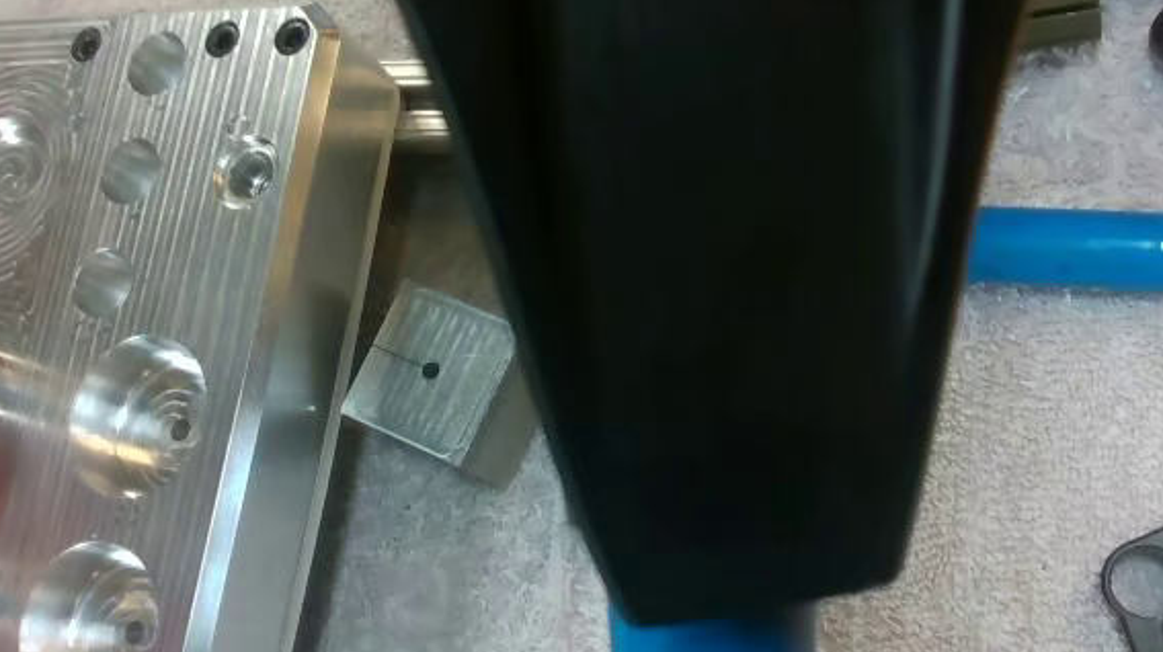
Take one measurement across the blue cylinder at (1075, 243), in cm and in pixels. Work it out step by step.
Real size: about 1.7 cm
Opposite edges: (1074, 286), (1076, 210)
Size in the image = sqrt((1076 - 1074)^2 + (286 - 210)^2) = 76 px
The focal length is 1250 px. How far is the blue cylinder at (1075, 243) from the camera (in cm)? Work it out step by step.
Depth = focal length * real size / size in the image = 1250 * 1.7 / 76 = 28.0 cm
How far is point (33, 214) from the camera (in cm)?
33.5
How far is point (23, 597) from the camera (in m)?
0.307
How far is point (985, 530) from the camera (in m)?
0.292
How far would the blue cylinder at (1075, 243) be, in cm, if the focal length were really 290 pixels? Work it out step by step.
Depth = focal length * real size / size in the image = 290 * 1.7 / 76 = 6.5 cm
